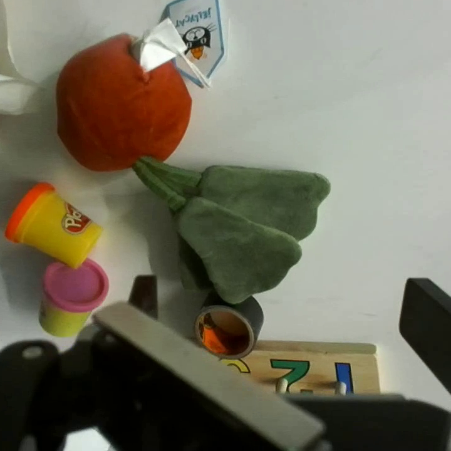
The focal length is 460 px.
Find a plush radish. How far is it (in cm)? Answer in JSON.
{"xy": [123, 106], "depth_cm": 24.0}
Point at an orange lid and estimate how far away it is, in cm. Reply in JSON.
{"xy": [28, 210], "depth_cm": 32.1}
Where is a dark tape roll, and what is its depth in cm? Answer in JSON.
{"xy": [230, 329], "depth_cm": 35.2}
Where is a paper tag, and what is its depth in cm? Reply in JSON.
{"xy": [198, 37], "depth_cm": 26.8}
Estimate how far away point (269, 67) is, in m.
0.270
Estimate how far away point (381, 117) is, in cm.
26.2
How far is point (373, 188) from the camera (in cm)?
27.8
